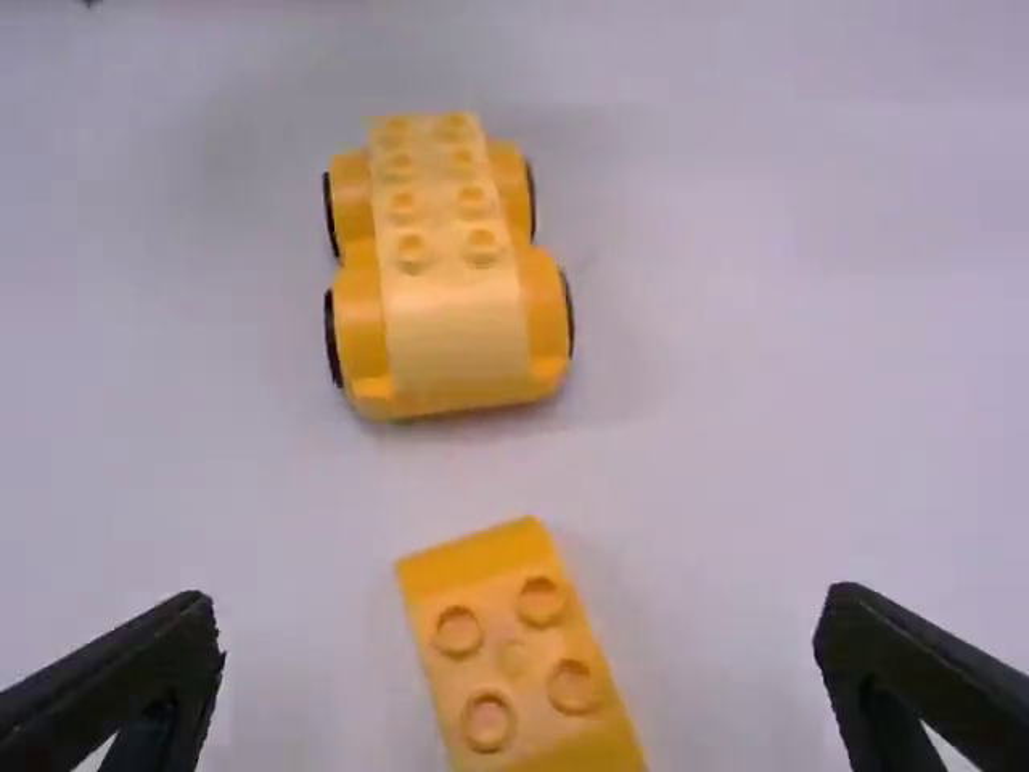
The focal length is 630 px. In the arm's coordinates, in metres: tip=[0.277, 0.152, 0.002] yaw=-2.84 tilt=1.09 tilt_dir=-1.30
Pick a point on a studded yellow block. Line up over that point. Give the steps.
Studded yellow block: pixel (526, 698)
Going straight down, the gripper lands at: (512, 664)
Offset right in the picture: about 0.002 m
Offset up in the picture: about -0.006 m
Picture right, in the arm's axes = (cos(yaw), sin(yaw)) = (cos(-2.84), sin(-2.84)) = (-0.955, -0.297)
Picture up, in the arm's axes = (-sin(yaw), cos(yaw)) = (0.297, -0.955)
Move = offset right * picture right + offset up * picture up = 0.002 * (-0.955, -0.297) + (-0.006) * (0.297, -0.955) = (-0.004, 0.005) m
New position = tip + move = (0.277, 0.152) + (-0.004, 0.005) = (0.273, 0.157) m
Length of the move = sqrt((-0.004)^2 + 0.005^2) = 0.006 m
Lined up already (within 0.02 m)? 0.006 < 0.02, so yes
